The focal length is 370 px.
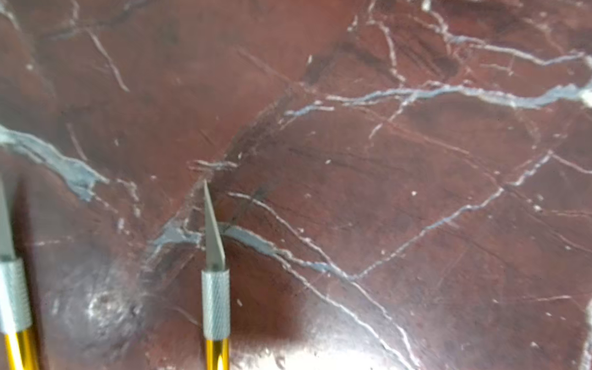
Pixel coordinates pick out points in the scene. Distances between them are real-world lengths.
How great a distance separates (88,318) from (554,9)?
0.16 metres

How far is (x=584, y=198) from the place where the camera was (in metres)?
0.13

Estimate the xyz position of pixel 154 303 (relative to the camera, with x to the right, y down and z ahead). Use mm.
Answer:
(-44, 34, 106)

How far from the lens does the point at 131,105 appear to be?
0.326 feet

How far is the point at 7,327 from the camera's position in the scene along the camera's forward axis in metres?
0.10

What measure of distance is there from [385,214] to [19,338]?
11.6cm

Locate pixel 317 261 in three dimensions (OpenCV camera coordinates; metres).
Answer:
(0.006, 0.023, 0.114)

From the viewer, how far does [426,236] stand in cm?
11.9

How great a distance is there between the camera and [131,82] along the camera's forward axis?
99mm

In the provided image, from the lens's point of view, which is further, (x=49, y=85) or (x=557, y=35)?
(x=557, y=35)

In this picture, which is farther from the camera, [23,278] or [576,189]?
[576,189]

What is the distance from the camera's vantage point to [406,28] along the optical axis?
111 millimetres

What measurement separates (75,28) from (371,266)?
0.345ft

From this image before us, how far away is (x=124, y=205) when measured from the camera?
10.1 centimetres

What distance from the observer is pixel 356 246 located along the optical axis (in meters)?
0.12

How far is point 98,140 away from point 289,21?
0.06 meters

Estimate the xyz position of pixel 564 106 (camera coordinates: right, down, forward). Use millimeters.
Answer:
(77, -20, 122)

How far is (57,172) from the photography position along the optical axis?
0.319 feet

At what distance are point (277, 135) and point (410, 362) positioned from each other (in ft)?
0.27
